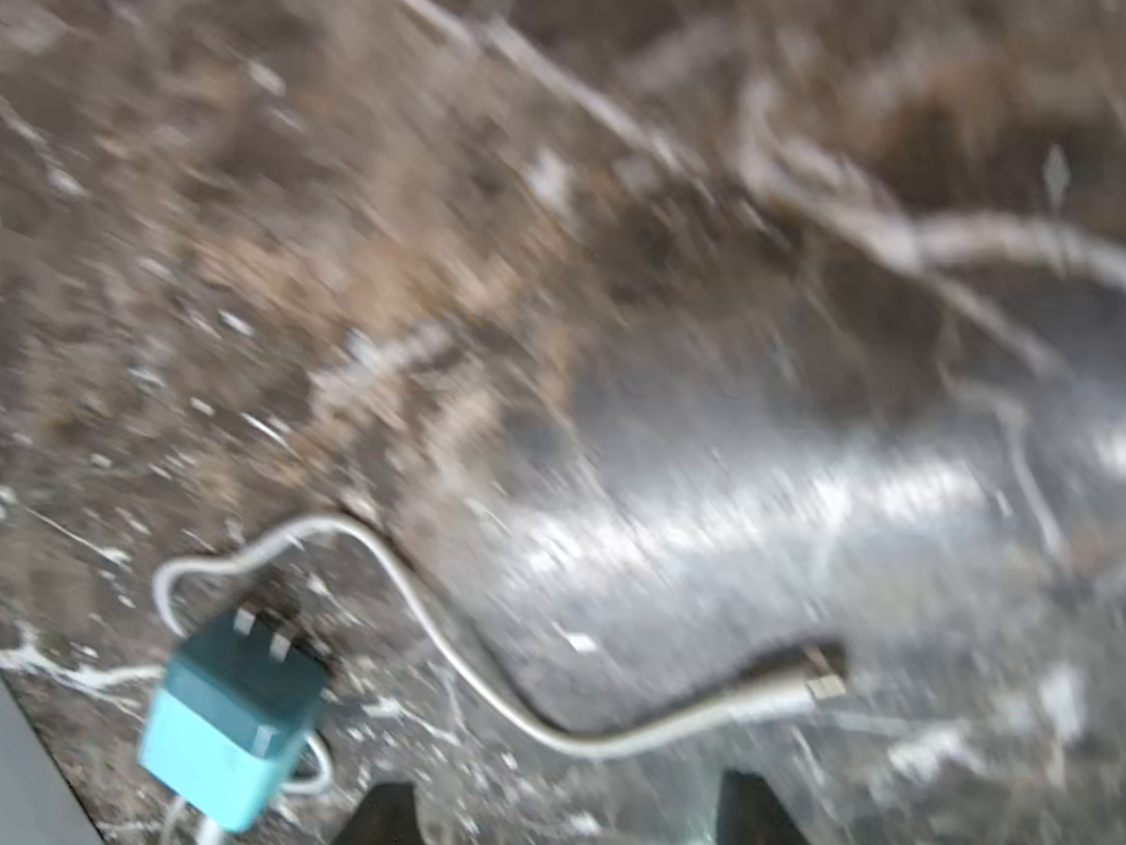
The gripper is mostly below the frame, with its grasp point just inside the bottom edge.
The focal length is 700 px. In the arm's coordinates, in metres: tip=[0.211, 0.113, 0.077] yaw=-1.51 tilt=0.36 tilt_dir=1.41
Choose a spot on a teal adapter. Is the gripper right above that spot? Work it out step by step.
Teal adapter: pixel (231, 722)
Where the gripper would land: (680, 536)
Error right in the picture ~ -0.115 m
Error up in the picture ~ -0.063 m
Picture right, in the arm's axes = (cos(yaw), sin(yaw)) = (cos(-1.51), sin(-1.51)) = (0.061, -0.998)
Picture up, in the arm's axes = (-sin(yaw), cos(yaw)) = (0.998, 0.061)
Move = error right * picture right + error up * picture up = -0.115 * (0.061, -0.998) + (-0.063) * (0.998, 0.061) = (-0.070, 0.111) m
Goal = tip + move = (0.211, 0.113) + (-0.070, 0.111) = (0.141, 0.224) m
Length of the move = sqrt((-0.070)**2 + 0.111**2) = 0.131 m
Lined up (within 0.02 m)? 0.131 >= 0.02, so no
